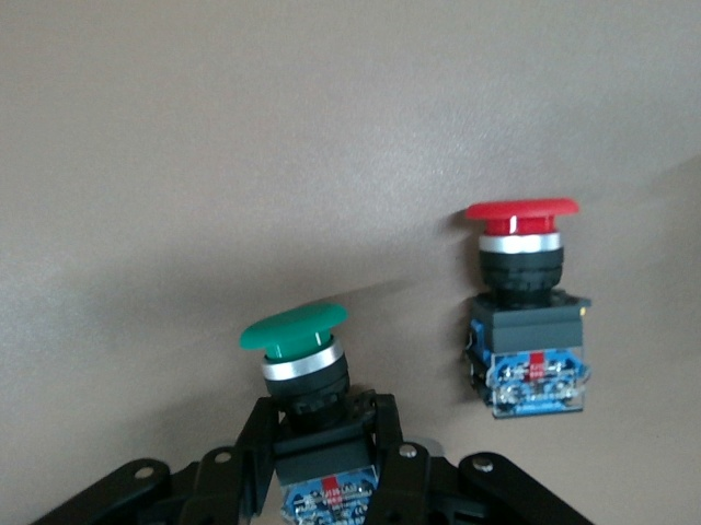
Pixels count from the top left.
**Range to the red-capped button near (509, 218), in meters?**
0.138m

